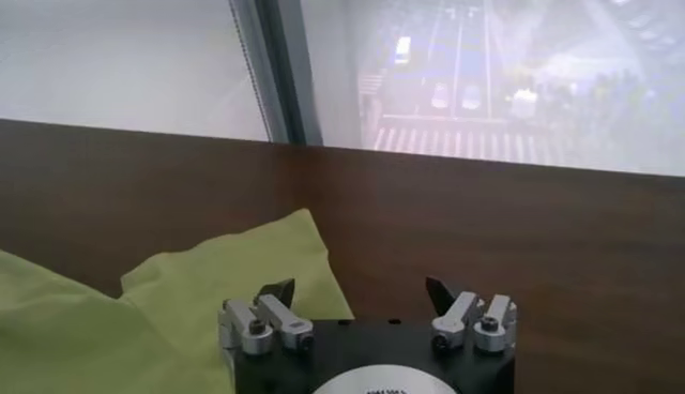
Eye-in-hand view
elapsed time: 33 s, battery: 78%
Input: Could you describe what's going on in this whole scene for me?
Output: A robot gripper hovers over a dark brown wooden surface, with a crumpled yellow-green cloth lying on the left. Behind it is a bright window looking down on a hazy street with a few vehicles and a striped crossing.
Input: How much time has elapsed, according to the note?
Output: The elapsed time is 33 seconds.
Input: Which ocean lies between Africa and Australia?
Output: The Indian Ocean lies between Africa and Australia.
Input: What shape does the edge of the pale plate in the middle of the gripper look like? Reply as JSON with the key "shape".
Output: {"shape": "round"}
Input: How much distance separates the camera from point (43,94), in cm?
Output: 67.7 centimeters
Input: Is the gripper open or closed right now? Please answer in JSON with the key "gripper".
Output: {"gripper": "open"}
